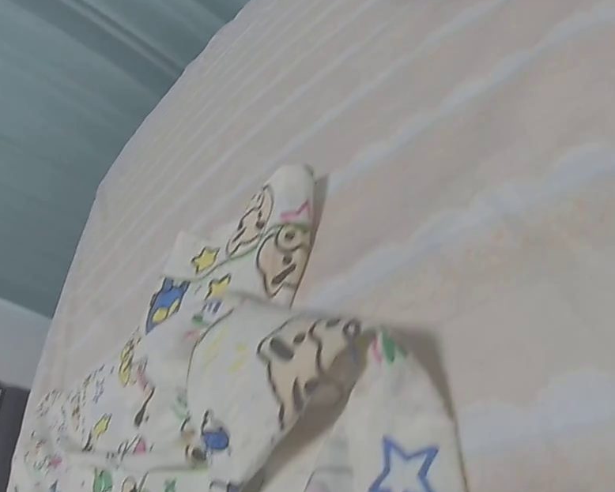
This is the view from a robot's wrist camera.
1. quick check: the surface at (388,71) or the surface at (494,170) closer to cam?
A) the surface at (494,170) B) the surface at (388,71)
A)
2. Is the surface at (334,359) further away from the camera than the surface at (473,179)?
A) No B) Yes
A)
3. depth check: the surface at (271,199) beyond the surface at (398,254)?
A) No B) Yes
B)
4. what is distance of the surface at (407,63) to the camera
A) 36.7 cm B) 25.2 cm
B)
5. Estimate the distance that separates the surface at (388,71) and the surface at (398,254).
A) 15.2 cm B) 52.9 cm C) 28.3 cm D) 8.1 cm
A)
